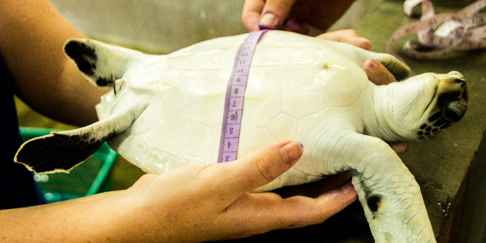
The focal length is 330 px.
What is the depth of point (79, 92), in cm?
33.7
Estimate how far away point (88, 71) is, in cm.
29.1
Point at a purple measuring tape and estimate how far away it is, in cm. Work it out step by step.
Position in the image: (236, 98)
Endpoints: (223, 161), (249, 32)
Apparent size = √((249 − 223)² + (161 − 32)²) = 132 px
Real size ≈ 9.4 cm
Depth = focal length × real size ÷ apparent size = 330 × 9.4 ÷ 132 = 23.5 cm
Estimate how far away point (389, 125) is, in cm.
23.9
